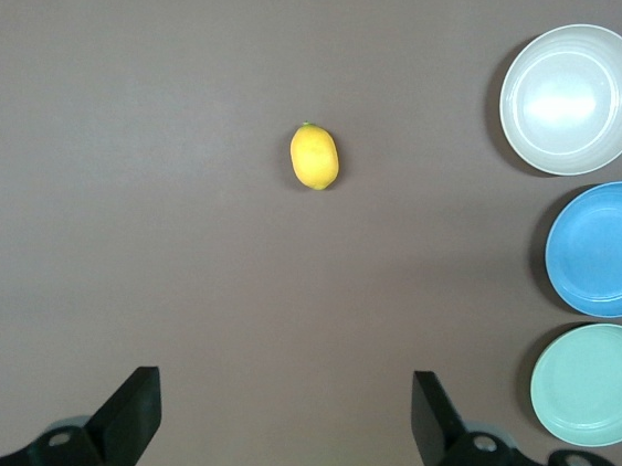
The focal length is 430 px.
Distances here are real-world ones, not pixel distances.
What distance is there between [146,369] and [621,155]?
2.279 feet

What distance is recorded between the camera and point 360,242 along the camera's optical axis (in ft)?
2.080

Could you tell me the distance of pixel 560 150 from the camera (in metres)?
0.596

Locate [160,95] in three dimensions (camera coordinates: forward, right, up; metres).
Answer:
(0.608, -0.214, 0.196)

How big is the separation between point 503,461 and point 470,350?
605mm

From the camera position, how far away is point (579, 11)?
574 millimetres

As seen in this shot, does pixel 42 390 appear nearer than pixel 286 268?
No

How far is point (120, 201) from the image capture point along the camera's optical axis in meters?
0.635

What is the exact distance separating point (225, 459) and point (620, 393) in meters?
0.626

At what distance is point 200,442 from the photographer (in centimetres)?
69.4

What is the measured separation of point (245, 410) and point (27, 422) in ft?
1.181

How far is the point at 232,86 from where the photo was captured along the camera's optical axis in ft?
1.981

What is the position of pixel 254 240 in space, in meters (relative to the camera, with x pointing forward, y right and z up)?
(0.638, -0.084, -0.011)

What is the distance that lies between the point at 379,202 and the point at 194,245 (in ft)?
0.923

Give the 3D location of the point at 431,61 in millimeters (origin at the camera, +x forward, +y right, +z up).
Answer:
(590, 167, 239)

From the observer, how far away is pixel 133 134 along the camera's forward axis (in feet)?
2.029

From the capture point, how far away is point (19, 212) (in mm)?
642

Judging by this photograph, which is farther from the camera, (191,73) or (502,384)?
(502,384)

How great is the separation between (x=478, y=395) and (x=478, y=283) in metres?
0.182

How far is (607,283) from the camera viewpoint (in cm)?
62.4

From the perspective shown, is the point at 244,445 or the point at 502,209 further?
the point at 244,445
